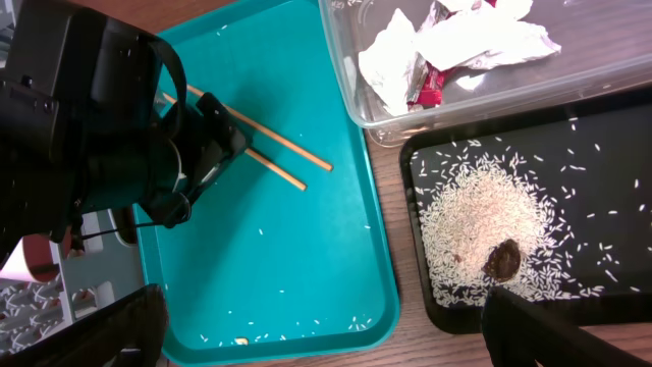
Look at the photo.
The sideways and vertical offset from the gripper's axis to the black tray @ (623,108) is 273 mm right and 8 mm up.
The distance between the camera and the black tray @ (623,108) comes out to 299 mm.
The picture puts the teal tray @ (297,278) at a depth of 375 mm.
The lateral correction needed for the teal tray @ (297,278) is to the left.
